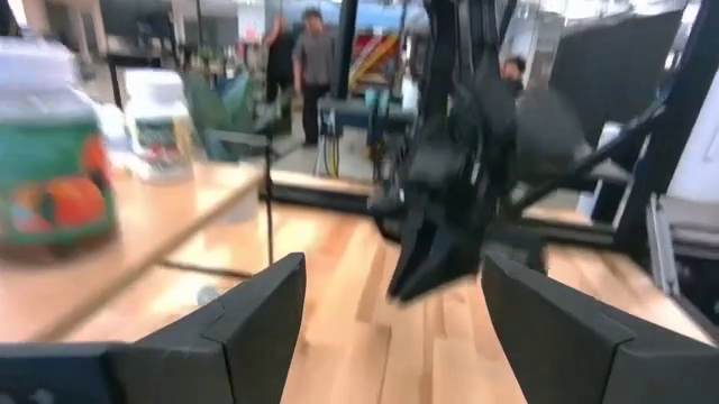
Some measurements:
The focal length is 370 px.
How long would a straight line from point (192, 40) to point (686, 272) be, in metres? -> Around 5.106 metres, point to point.
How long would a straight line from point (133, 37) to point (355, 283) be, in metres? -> Around 3.908 metres, point to point.
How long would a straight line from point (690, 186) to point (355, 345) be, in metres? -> Around 3.978 metres, point to point.
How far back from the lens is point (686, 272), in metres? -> Roughly 0.585 metres from the viewpoint.
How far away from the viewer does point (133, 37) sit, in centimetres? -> Close to 331.6 centimetres.
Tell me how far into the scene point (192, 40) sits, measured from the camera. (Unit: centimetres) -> Looks like 442.3 centimetres.
